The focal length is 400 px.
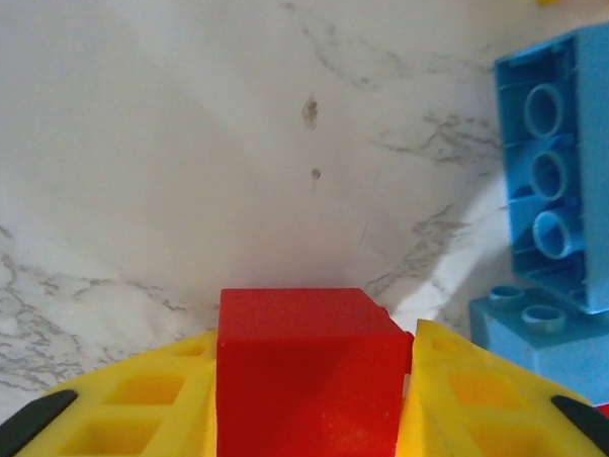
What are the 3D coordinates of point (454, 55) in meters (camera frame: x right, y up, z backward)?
(0.041, 0.047, -0.107)

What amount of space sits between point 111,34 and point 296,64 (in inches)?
1.83

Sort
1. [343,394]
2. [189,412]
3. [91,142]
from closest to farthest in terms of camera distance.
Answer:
1. [189,412]
2. [343,394]
3. [91,142]

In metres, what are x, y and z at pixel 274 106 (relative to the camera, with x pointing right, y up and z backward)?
(-0.008, 0.032, -0.105)

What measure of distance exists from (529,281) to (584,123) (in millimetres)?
56

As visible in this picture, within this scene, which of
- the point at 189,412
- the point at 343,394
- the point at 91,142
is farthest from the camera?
the point at 91,142

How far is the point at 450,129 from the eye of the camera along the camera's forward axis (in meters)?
0.111

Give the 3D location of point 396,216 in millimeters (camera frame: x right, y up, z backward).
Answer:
(26, 3, -115)

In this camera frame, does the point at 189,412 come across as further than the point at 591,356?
No

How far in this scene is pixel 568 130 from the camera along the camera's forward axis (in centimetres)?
8.8

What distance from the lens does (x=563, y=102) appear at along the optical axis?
0.087 metres

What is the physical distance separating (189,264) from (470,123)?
0.291 feet

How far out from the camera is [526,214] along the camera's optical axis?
4.43 inches

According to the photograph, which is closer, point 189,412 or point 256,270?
point 189,412

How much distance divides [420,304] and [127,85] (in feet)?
0.335

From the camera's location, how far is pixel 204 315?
114mm

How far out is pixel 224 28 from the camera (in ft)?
0.328

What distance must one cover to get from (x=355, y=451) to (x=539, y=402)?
0.040 meters

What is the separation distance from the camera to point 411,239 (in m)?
0.116

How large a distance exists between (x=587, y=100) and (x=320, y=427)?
8.8cm

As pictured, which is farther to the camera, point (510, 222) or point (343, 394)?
point (510, 222)

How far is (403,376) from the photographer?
7.9 centimetres

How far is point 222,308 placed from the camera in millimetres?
97
